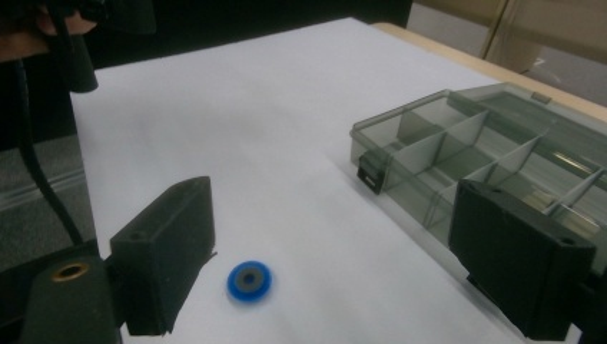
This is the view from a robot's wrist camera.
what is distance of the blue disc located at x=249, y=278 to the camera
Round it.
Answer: It's 21 centimeters away.
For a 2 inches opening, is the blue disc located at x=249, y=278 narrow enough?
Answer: yep
